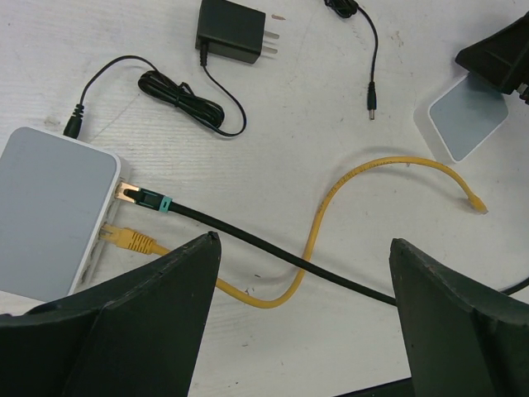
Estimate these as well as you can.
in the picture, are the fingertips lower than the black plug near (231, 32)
Yes.
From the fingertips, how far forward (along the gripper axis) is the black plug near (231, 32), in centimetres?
Estimated 18.7 cm.
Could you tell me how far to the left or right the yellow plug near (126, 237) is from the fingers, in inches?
I'd say 4.8 in to the left.
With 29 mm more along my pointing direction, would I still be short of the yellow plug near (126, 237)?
yes
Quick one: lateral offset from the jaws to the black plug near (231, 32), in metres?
It's 0.061 m to the left.
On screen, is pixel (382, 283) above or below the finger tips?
In the frame, pixel (382, 283) is below the finger tips.
